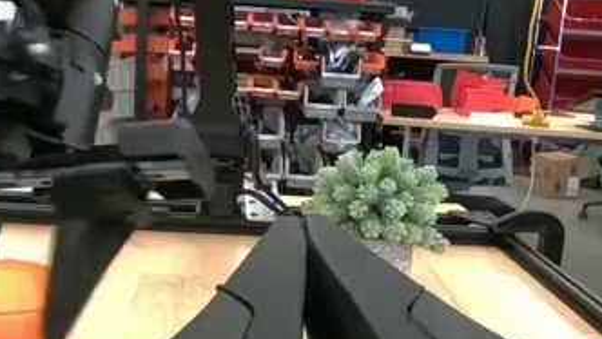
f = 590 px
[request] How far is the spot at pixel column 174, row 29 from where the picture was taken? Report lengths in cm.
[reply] about 236.1 centimetres
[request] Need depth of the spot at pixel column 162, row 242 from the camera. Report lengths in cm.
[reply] about 68.6 centimetres
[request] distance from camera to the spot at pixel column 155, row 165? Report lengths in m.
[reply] about 0.255 metres
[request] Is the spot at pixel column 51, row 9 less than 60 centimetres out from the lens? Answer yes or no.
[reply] yes
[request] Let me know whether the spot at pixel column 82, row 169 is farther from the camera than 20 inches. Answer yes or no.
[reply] no
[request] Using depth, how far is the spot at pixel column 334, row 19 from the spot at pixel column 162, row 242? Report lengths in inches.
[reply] about 63.7 inches
